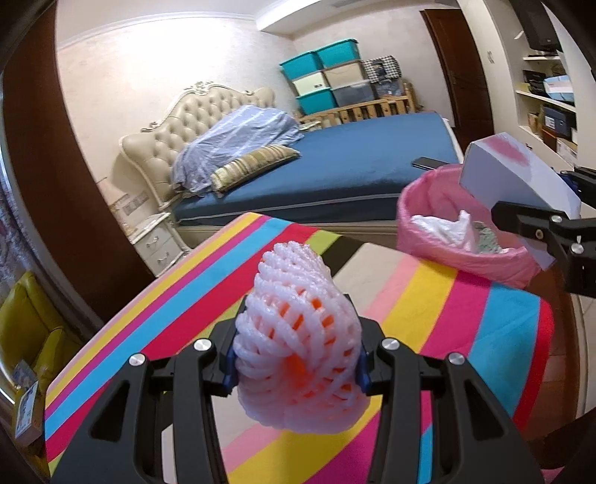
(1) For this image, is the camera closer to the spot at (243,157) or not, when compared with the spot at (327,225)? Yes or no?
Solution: No
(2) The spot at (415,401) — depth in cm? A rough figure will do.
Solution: 5 cm
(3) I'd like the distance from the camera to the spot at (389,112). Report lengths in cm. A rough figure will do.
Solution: 245 cm
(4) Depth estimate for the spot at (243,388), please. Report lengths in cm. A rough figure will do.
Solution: 7 cm
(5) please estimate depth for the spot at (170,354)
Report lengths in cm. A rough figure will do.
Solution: 24 cm
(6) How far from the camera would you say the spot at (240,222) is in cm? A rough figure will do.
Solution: 49 cm
